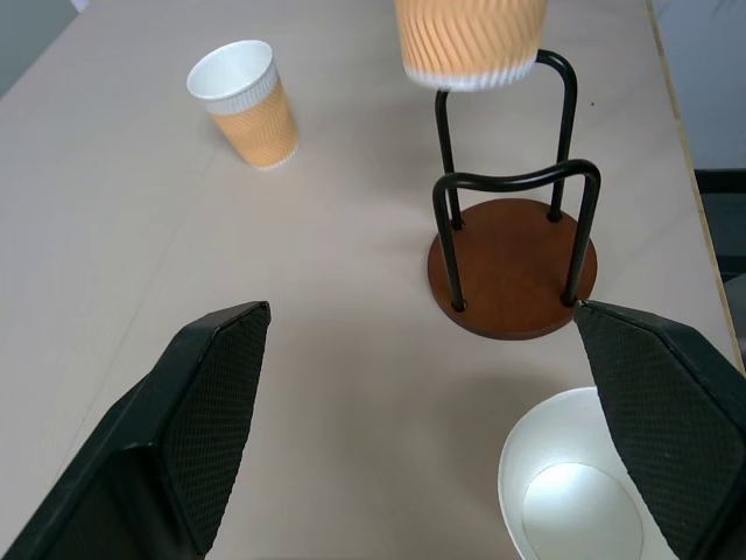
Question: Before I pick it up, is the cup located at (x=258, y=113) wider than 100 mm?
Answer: no

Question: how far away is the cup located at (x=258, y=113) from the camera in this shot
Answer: 359 mm, roughly.

